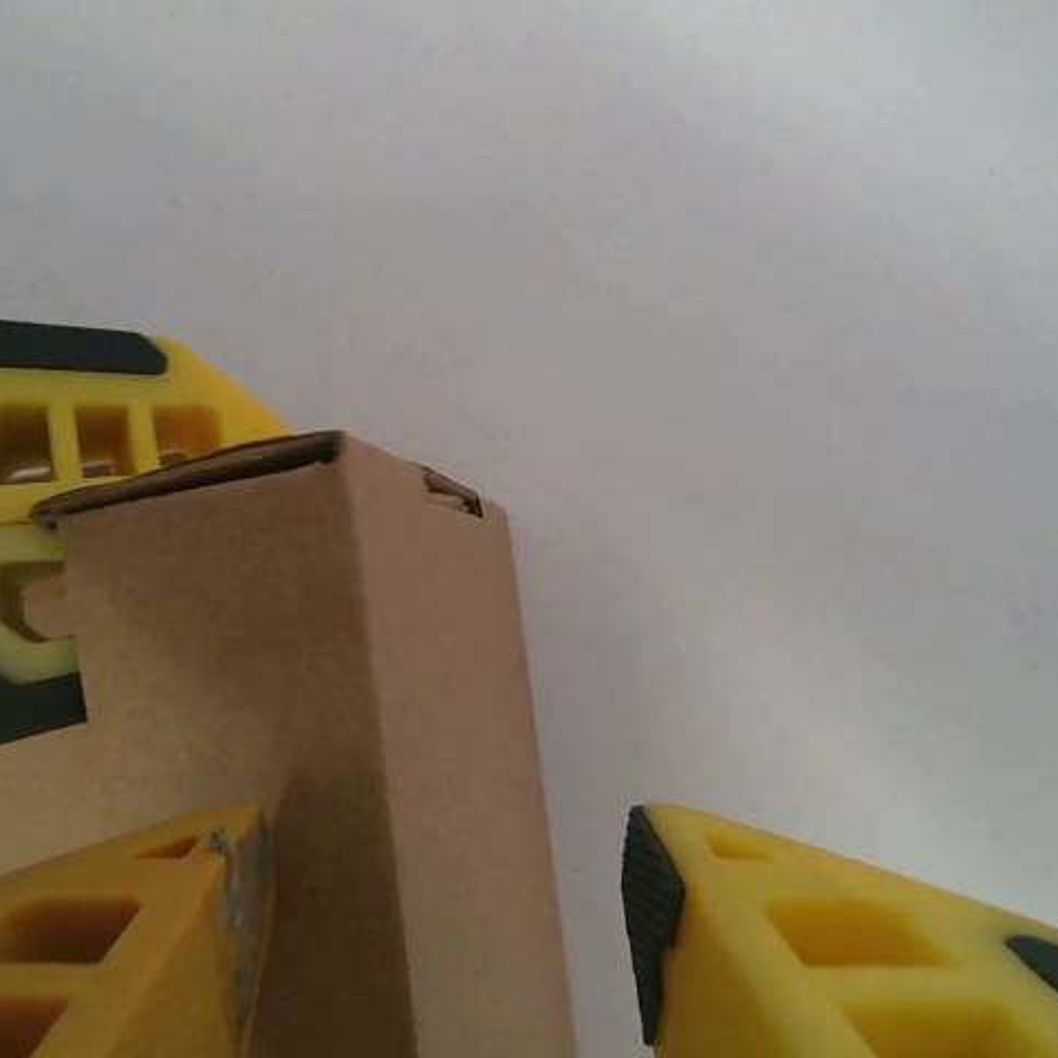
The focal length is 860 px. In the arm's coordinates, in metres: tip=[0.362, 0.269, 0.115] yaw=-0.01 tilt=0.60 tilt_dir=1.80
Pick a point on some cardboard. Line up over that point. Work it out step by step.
Cardboard: at (397, 726)
Spot straight below the gripper: (513, 760)
Gap right in the picture ≈ -0.008 m
Gap up in the picture ≈ 0.014 m
Picture right, in the arm's axes = (cos(yaw), sin(yaw)) = (cos(-0.01), sin(-0.01)) = (1.000, -0.010)
Picture up, in the arm's axes = (-sin(yaw), cos(yaw)) = (0.010, 1.000)
Move = gap right × picture right + gap up × picture up = -0.008 × (1.000, -0.010) + 0.014 × (0.010, 1.000) = (-0.008, 0.014) m
Target = tip + move = (0.362, 0.269) + (-0.008, 0.014) = (0.354, 0.283) m
Length of the move = √((-0.008)² + 0.014²) = 0.016 m
Already lined up (within 0.02 m)? 0.016 < 0.02, so yes
